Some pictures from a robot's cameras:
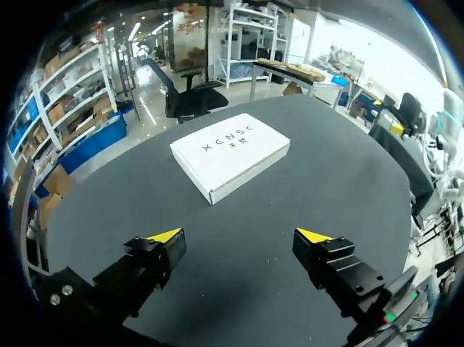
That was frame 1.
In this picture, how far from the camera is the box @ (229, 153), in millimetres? about 270 mm
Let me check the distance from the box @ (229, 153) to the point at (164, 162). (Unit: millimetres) about 147 mm
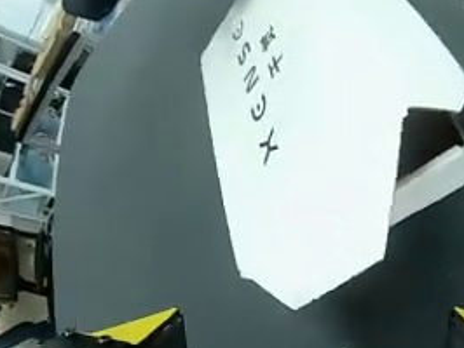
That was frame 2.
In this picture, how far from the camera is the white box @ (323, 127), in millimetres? about 155 mm
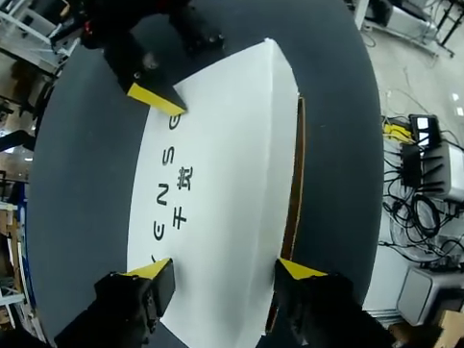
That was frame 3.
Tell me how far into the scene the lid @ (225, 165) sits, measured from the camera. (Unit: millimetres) about 106 mm
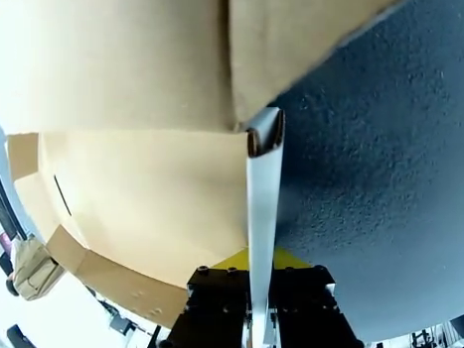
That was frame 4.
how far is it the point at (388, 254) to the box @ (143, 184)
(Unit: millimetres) about 142 mm
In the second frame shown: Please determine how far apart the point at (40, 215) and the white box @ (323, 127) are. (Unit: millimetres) about 3514 mm
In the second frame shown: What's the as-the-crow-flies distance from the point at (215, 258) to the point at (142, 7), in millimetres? about 553 mm
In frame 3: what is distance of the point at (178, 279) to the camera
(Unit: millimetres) about 112 mm
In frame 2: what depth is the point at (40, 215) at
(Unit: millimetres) about 3113 mm
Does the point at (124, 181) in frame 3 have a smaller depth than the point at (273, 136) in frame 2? nope
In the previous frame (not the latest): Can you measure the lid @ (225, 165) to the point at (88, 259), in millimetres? about 285 mm
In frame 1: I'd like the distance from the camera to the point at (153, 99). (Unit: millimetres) about 2233 mm
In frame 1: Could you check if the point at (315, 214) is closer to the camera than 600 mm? yep
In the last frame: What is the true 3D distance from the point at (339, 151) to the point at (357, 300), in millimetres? about 122 mm
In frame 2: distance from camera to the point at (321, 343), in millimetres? about 209 mm
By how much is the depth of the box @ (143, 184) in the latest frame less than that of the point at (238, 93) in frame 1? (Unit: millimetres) 2287 mm
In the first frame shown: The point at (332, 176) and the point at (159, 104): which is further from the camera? the point at (159, 104)
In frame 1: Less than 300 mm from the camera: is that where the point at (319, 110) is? nope
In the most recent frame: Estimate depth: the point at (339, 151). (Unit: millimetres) about 73 mm
